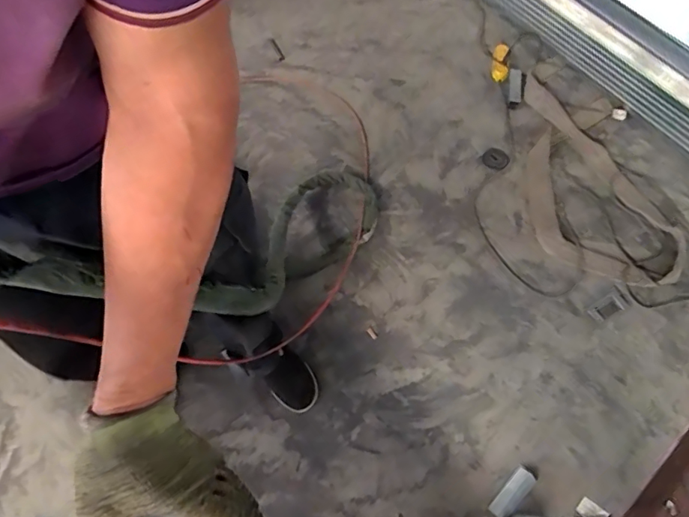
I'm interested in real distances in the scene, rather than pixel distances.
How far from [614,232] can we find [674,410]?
1.706ft

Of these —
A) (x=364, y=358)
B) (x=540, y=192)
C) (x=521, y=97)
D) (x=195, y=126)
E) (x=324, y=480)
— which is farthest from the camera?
(x=521, y=97)

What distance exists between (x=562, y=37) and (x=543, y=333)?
39.78 inches

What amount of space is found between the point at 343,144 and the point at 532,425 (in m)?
1.050

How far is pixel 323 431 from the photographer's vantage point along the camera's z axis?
1210 millimetres

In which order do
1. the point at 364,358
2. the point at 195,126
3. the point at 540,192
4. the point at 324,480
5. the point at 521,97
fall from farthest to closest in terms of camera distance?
1. the point at 521,97
2. the point at 540,192
3. the point at 364,358
4. the point at 324,480
5. the point at 195,126

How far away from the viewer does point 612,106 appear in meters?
1.583

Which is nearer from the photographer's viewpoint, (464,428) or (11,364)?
(464,428)

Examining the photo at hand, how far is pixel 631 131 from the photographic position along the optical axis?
1.560 m

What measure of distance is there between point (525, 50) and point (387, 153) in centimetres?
65.1

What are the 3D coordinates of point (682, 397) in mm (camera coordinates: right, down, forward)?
(871, 357, 1170)

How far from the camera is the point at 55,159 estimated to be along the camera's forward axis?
46.5cm

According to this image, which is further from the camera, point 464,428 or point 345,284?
point 345,284

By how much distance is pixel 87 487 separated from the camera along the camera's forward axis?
373 millimetres

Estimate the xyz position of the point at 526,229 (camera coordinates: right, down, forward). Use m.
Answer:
(0.555, -0.089, 1.418)

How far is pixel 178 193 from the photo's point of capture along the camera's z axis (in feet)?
1.187

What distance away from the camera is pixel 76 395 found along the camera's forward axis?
4.216ft

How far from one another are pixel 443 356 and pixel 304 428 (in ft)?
1.320

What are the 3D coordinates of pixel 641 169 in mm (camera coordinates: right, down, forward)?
(964, -290, 1484)

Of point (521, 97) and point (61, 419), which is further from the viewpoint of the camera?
point (521, 97)

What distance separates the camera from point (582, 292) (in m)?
1.344

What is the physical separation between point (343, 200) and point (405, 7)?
0.902 meters

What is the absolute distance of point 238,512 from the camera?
0.404 meters
